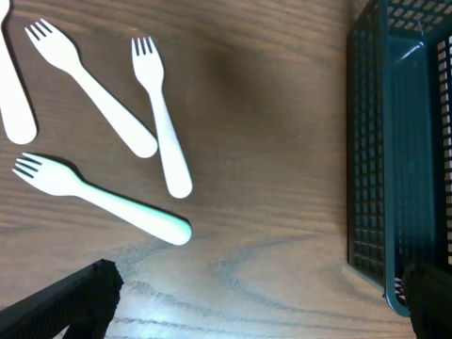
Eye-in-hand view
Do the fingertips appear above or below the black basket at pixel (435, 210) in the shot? below
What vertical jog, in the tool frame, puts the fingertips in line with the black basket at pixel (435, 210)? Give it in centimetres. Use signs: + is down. +11.0
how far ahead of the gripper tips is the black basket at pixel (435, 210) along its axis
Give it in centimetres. 20.4
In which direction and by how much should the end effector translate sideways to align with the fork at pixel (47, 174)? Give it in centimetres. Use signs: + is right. -17.6
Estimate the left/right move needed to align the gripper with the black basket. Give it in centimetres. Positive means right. +19.0
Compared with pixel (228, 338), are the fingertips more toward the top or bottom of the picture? top
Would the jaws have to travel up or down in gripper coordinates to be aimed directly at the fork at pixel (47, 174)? down
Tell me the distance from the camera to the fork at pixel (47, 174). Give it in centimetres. 25.4
